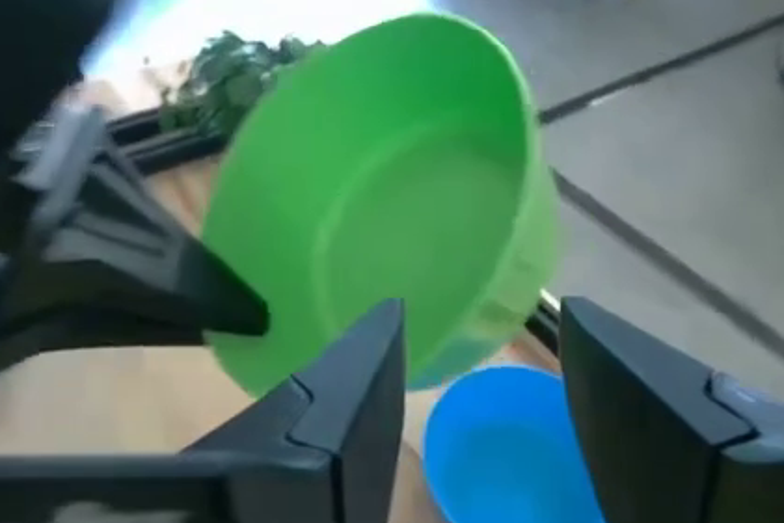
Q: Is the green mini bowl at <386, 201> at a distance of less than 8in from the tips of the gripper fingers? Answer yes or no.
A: yes
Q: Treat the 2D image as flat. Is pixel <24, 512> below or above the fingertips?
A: Pixel <24, 512> appears below the fingertips in the 2D image.
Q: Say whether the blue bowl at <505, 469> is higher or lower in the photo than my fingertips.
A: In the photo, the blue bowl at <505, 469> appears lower than the fingertips.
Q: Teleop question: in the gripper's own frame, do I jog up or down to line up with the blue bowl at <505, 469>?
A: You'd move down.
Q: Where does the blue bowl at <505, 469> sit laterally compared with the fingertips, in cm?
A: From here, 3.1cm to the right.
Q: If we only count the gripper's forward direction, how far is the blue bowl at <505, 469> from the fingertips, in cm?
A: 21.5cm or so.
